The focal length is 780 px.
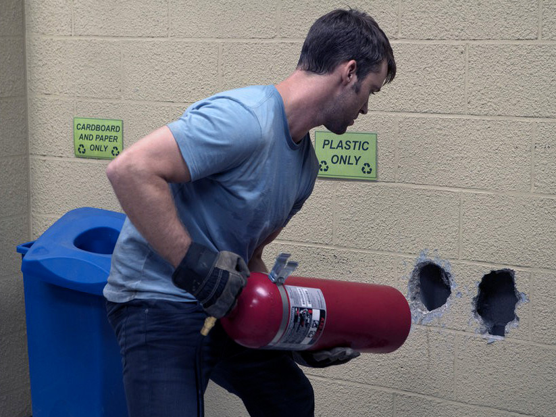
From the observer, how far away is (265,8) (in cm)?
299

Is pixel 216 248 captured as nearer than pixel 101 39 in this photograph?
Yes

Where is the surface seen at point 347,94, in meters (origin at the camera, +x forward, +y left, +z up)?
(2.12, -0.19, 0.31)

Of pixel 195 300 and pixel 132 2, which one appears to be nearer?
pixel 195 300

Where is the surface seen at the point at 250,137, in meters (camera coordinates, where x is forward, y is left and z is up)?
(1.92, 0.07, 0.17)

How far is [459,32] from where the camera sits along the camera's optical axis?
2724 mm

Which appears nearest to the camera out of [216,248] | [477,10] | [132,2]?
[216,248]

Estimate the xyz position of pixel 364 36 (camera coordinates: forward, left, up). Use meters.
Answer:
(2.08, -0.23, 0.46)

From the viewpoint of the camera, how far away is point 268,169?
2021 mm

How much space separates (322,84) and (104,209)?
1.57 m

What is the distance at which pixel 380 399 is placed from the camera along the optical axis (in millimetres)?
3026

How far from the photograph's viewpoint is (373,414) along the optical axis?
3046 mm

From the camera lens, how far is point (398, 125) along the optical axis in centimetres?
286

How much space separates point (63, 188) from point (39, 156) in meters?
0.19

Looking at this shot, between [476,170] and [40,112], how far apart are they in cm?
190

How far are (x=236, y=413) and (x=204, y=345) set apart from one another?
1265mm

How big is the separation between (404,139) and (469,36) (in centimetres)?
42

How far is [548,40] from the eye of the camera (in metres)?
2.61

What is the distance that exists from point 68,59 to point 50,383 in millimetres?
1362

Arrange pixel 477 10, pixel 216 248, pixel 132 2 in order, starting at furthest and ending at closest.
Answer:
pixel 132 2 → pixel 477 10 → pixel 216 248

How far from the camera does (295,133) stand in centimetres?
210

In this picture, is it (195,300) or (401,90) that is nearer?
(195,300)

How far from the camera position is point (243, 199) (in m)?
2.03
